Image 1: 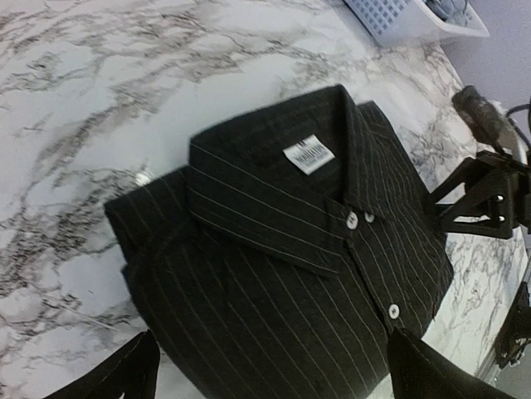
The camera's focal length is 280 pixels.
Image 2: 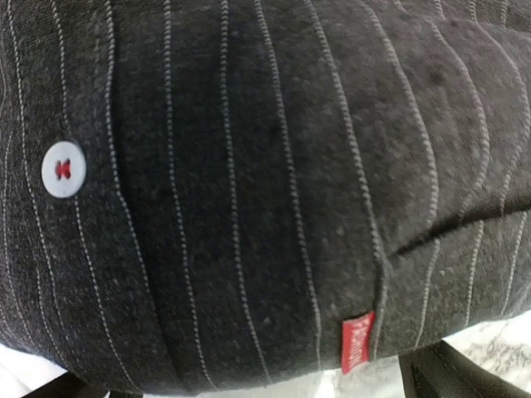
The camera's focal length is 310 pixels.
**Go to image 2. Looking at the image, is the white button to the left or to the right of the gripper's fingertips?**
left

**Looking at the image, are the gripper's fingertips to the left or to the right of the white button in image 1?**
left

